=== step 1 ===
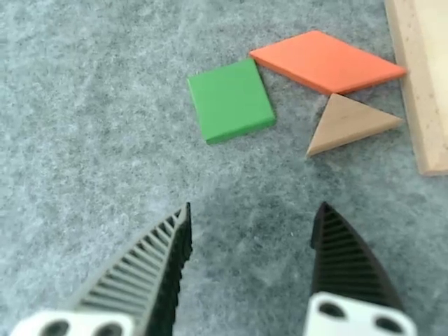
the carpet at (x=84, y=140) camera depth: 15.1 cm
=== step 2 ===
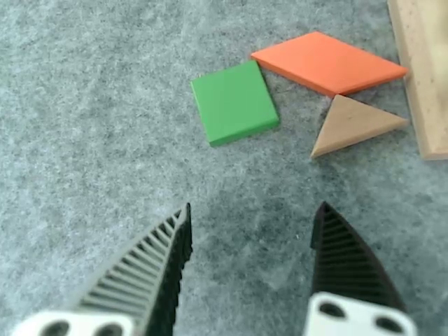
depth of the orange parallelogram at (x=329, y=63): 14.7 cm
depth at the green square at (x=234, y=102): 14.3 cm
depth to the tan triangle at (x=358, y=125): 13.7 cm
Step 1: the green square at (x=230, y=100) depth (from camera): 14.3 cm
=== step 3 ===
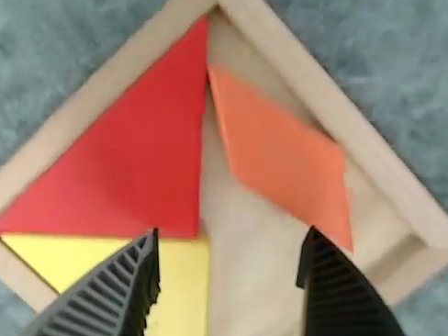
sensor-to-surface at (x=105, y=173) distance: 12.0 cm
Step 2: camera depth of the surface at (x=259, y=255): 13.3 cm
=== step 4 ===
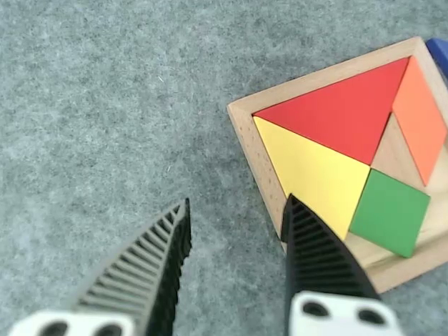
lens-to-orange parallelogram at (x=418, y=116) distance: 17.0 cm
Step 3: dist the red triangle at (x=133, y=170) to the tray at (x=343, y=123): 6.1 cm
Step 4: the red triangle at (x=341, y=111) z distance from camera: 16.7 cm
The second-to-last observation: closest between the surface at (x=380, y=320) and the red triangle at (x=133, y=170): the surface at (x=380, y=320)
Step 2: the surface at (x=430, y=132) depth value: 13.3 cm
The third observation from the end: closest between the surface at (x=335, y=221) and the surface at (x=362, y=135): the surface at (x=335, y=221)
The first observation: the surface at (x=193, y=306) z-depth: 13.2 cm
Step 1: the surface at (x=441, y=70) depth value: 14.0 cm
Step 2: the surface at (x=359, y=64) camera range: 14.5 cm
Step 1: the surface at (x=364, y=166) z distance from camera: 13.8 cm
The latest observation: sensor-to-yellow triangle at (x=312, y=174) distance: 16.2 cm
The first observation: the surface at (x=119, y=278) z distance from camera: 8.8 cm
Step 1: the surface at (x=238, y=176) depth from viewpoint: 14.2 cm
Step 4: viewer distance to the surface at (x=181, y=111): 16.7 cm
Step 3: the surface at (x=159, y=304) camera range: 13.0 cm
